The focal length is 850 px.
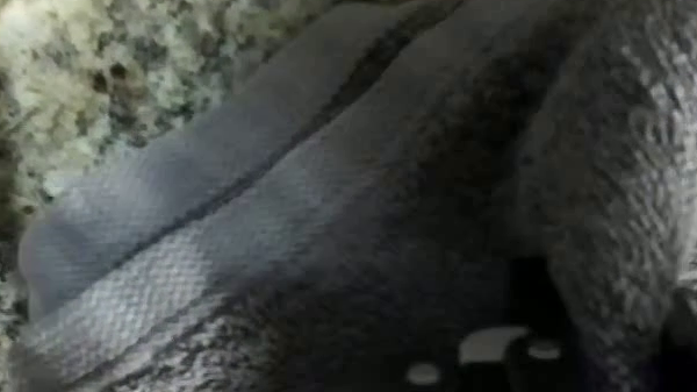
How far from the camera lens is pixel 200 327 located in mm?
191

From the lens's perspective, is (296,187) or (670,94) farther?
(296,187)

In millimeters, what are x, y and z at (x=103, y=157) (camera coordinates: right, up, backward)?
(-62, 10, -228)

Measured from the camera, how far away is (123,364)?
196 millimetres

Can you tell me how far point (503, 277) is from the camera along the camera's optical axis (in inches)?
6.72

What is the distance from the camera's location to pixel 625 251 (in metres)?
0.130

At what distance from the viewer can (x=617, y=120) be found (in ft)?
0.445

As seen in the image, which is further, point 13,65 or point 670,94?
point 13,65

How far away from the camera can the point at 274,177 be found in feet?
0.627

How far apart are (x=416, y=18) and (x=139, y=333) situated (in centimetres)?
9.4

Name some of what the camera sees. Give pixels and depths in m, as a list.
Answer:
- grey towel (400,211): 0.177 m

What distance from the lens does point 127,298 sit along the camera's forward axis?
196 mm

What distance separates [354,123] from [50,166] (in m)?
0.090

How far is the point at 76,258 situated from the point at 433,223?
0.086 m

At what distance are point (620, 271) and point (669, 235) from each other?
1.0 centimetres

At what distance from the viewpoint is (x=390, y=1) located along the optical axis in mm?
209

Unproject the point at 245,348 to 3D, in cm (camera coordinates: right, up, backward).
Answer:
(-2.2, -3.4, -18.9)

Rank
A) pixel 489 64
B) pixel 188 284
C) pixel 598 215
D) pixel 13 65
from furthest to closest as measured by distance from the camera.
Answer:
pixel 13 65 > pixel 188 284 > pixel 489 64 > pixel 598 215
